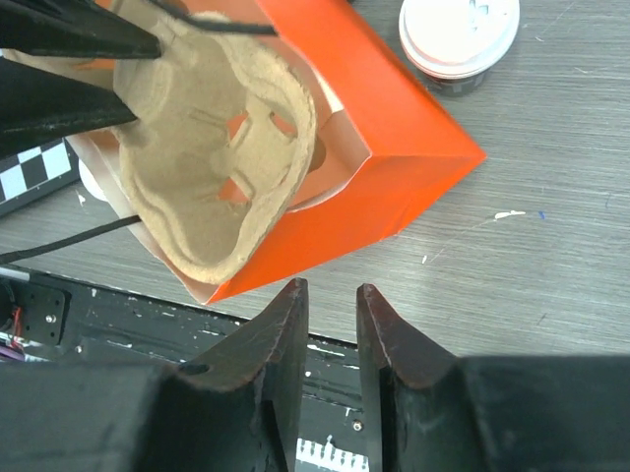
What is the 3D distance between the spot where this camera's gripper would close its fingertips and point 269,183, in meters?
0.087

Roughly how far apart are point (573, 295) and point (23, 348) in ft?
2.119

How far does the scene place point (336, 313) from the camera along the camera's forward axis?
0.439 metres

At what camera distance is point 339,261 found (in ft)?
1.443

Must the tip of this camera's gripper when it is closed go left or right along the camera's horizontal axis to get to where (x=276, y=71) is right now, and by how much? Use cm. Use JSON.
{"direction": "left", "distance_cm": 2.0}

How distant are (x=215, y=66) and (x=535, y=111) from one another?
317 millimetres

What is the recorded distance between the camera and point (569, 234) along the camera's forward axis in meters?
0.374

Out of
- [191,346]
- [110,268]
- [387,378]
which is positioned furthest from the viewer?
[110,268]

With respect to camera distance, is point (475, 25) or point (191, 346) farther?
point (191, 346)

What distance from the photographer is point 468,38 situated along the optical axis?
0.309m

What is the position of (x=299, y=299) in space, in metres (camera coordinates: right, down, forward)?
(-0.004, 0.019, 0.129)

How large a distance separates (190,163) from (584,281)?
34.9 centimetres

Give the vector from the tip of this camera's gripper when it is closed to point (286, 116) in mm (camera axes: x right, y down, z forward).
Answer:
(-17, -68, 25)

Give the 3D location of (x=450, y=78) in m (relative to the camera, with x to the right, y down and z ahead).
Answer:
(0.107, -0.125, 0.331)

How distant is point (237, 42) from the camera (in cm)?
16.6

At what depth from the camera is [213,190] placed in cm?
22.4

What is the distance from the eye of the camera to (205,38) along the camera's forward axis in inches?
7.28

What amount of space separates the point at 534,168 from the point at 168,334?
0.427 meters

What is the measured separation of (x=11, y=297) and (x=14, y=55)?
0.462 metres

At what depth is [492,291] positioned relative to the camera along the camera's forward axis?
0.393 m

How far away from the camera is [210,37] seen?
18.5 centimetres

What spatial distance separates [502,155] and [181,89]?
308 millimetres

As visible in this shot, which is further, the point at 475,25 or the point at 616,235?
the point at 616,235

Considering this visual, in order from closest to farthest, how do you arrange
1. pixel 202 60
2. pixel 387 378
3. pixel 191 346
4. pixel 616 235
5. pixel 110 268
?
pixel 387 378 → pixel 202 60 → pixel 616 235 → pixel 191 346 → pixel 110 268

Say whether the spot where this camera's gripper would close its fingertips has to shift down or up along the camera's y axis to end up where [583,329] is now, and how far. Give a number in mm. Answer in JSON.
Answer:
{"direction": "down", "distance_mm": 65}

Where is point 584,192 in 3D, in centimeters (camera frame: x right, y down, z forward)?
(24.5, -4.0, 37.1)

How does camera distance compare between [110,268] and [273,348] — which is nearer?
[273,348]
